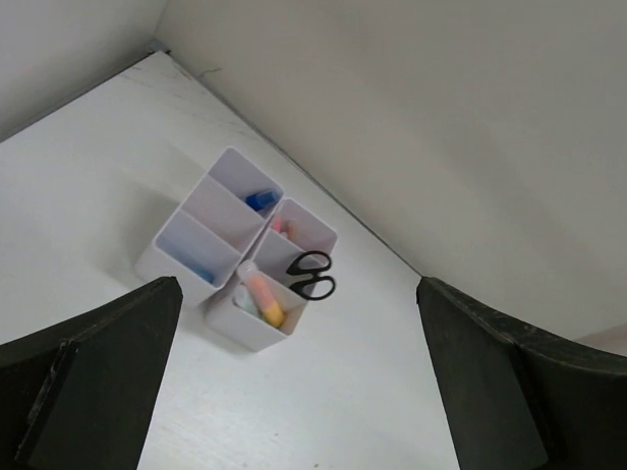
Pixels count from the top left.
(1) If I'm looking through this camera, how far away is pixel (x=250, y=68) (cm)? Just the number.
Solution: 73.1
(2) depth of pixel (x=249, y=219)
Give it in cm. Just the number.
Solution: 50.3
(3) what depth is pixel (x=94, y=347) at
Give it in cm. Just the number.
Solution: 9.2
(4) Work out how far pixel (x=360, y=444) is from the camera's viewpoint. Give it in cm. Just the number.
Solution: 57.1
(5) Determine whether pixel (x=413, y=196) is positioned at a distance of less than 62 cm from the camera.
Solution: No
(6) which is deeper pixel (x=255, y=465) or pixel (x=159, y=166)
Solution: pixel (x=159, y=166)
